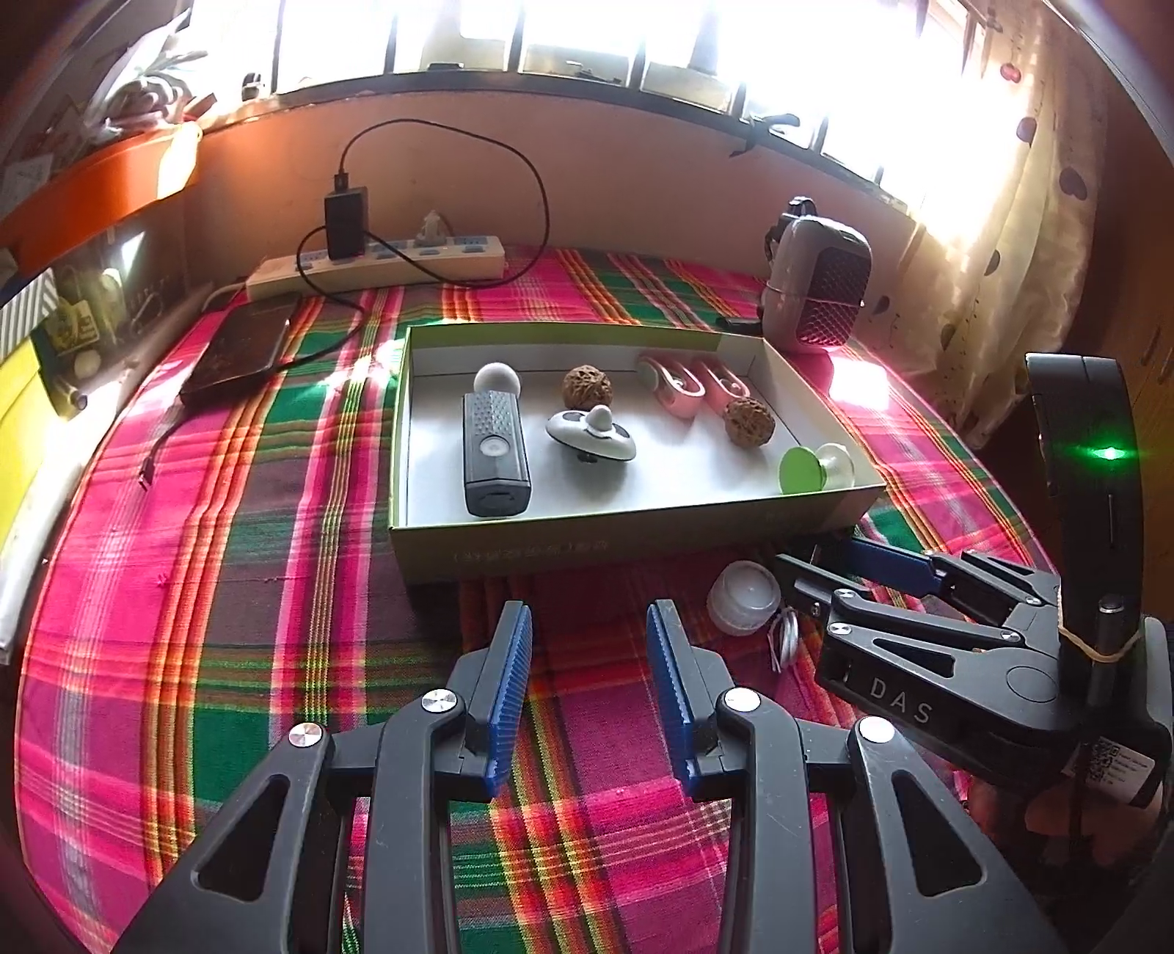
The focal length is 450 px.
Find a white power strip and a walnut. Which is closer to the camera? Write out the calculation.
White power strip: pixel (467, 256), depth ≈ 35.8 cm
Walnut: pixel (585, 385), depth ≈ 23.2 cm
Depths: 23.2 < 35.8
Answer: walnut
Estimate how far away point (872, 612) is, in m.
0.12
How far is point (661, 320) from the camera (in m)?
0.37
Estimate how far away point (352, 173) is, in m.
0.35
